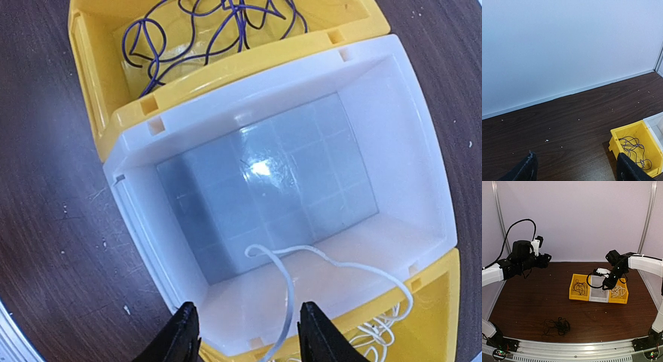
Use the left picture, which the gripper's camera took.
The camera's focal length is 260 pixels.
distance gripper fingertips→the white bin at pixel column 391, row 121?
Around 4.8 in to the white bin at pixel column 391, row 121.

